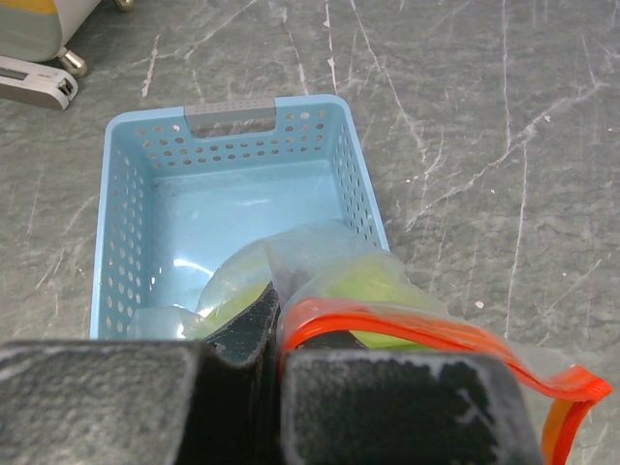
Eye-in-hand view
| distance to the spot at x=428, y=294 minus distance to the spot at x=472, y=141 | -8 cm |
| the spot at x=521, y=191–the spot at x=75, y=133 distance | 49 cm |
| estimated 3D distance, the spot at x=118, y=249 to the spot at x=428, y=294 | 27 cm |
